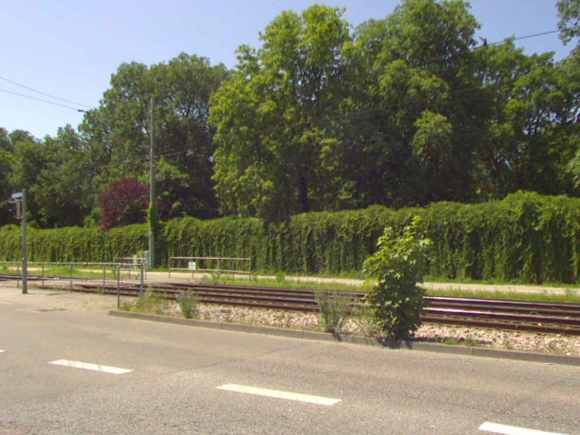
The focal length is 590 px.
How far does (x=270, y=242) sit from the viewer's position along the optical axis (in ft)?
97.4

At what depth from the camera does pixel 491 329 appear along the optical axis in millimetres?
11148

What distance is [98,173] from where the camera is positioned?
5435 centimetres

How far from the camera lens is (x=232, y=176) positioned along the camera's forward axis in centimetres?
3191

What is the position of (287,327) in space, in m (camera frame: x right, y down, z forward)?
(-0.05, 1.94, 10.57)

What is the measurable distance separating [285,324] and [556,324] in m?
5.55

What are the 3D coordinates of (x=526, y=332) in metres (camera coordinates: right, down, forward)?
(4.40, 2.08, 10.80)

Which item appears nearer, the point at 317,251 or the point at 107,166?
the point at 317,251

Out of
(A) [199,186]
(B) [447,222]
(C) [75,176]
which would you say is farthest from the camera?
(C) [75,176]

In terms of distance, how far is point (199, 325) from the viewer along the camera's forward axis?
11650mm

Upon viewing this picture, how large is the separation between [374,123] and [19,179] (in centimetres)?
4537

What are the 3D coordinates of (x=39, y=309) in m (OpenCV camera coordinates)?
(-6.61, 2.38, 15.50)

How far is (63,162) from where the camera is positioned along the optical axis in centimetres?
5718

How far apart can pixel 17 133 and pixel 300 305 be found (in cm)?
6706

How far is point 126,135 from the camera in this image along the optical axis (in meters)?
44.6

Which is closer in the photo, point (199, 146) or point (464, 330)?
point (464, 330)

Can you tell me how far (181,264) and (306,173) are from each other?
9.19 m

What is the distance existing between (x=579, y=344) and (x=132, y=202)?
35604 mm

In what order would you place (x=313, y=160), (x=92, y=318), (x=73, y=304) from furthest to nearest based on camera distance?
(x=313, y=160) > (x=73, y=304) > (x=92, y=318)

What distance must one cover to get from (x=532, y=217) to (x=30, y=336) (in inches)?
673

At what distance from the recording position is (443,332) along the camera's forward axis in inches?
405

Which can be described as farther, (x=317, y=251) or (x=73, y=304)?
(x=317, y=251)

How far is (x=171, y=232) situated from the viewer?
3518cm
